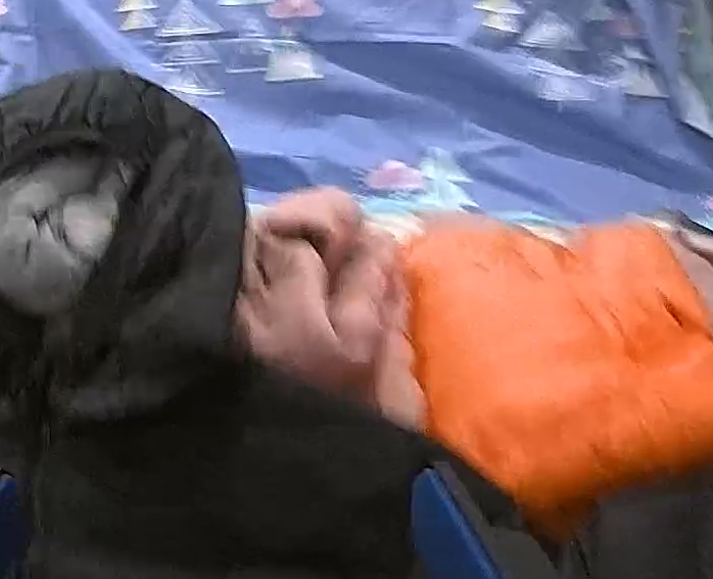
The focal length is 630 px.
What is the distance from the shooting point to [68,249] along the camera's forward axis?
0.293 meters

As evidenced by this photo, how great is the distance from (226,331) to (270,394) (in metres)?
0.040

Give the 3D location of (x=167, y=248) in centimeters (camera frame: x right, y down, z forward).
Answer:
(-9.1, -2.0, 29.6)

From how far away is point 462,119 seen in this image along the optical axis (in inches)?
37.86

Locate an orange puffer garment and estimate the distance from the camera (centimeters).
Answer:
(576, 348), 36.1 centimeters

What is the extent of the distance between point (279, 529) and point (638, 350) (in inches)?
9.05

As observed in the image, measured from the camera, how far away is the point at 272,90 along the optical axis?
0.950 meters

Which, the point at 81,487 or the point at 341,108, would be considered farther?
the point at 341,108

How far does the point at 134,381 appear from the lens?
10.44 inches

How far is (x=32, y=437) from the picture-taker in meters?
0.285

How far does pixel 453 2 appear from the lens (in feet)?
3.052

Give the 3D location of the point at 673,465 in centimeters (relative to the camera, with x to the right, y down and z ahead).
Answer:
(16.6, 8.5, 28.5)

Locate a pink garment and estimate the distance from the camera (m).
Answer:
[321, 277], 0.342 m

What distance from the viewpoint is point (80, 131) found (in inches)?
12.51

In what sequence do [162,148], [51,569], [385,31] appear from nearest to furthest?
[51,569]
[162,148]
[385,31]

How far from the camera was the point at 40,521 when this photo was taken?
0.273 metres

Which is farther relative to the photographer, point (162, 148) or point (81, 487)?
point (162, 148)

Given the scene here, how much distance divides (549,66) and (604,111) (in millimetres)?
111

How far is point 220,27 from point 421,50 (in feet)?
1.053
